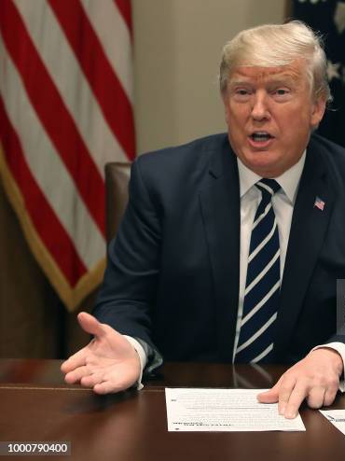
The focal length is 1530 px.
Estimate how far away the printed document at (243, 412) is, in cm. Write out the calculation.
Edge pixels: (166, 414), (300, 415)
Actual size ≈ 24.0 cm
Size in the image = √((300 - 166)² + (415 - 414)²) = 134 px
Distance = focal length × actual size / size in the image = 1530 × 24.0 / 134 = 274.0 cm
